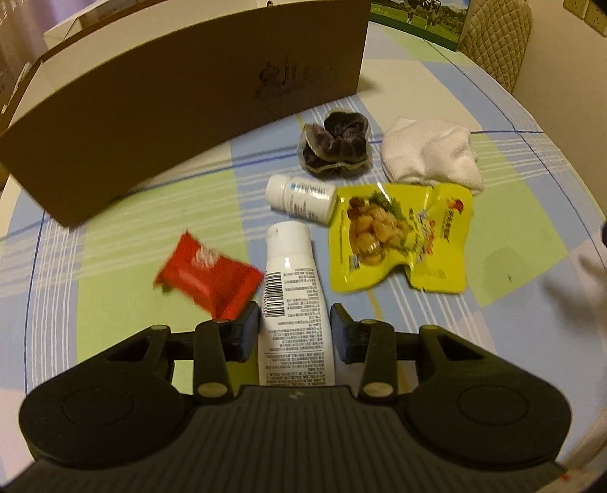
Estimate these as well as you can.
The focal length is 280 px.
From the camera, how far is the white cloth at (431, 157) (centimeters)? 19.0
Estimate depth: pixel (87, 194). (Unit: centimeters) 18.9
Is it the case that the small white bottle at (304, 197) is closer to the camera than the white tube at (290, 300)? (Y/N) N
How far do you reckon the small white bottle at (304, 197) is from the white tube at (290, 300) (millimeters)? 73
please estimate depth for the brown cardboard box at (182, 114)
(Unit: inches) 7.6
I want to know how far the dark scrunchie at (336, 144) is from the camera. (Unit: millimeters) 201
